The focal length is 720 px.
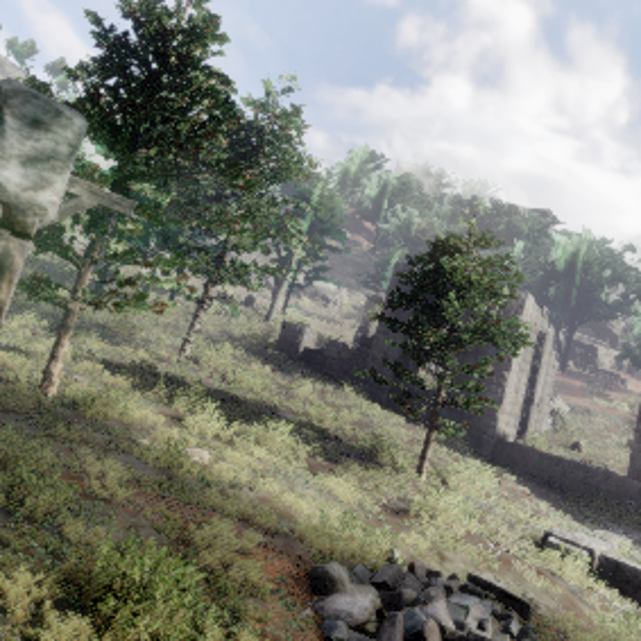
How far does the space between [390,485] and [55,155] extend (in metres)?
18.2

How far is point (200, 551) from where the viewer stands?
11.4 meters

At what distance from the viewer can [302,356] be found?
3495 cm

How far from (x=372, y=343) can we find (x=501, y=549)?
51.5 ft

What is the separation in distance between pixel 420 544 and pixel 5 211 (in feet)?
48.6

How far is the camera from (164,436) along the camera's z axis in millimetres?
16665

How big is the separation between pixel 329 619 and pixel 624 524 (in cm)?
1885

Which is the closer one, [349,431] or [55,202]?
[55,202]

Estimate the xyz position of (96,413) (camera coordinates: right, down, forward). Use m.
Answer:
(-5.07, 1.98, 16.64)

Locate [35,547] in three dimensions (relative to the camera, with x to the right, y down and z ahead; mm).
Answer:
(-3674, 2806, 9729)

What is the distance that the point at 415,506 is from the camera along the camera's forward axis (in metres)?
18.9

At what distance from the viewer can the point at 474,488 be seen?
75.2 ft

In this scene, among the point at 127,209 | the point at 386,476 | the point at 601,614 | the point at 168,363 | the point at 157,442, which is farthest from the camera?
the point at 168,363

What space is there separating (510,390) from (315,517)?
17278 mm

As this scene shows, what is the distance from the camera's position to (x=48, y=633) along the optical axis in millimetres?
8113

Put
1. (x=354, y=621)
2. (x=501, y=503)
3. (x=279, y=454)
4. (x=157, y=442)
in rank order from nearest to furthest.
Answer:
(x=354, y=621) → (x=157, y=442) → (x=279, y=454) → (x=501, y=503)

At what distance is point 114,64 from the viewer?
16.7 metres

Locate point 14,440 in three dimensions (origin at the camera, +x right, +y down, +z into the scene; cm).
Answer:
(-565, 212, 1361)

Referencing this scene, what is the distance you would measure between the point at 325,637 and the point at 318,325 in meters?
45.6

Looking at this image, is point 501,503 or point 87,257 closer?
point 87,257

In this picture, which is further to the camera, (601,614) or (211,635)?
(601,614)

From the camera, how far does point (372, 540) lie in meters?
15.0

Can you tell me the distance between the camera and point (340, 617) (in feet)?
36.4
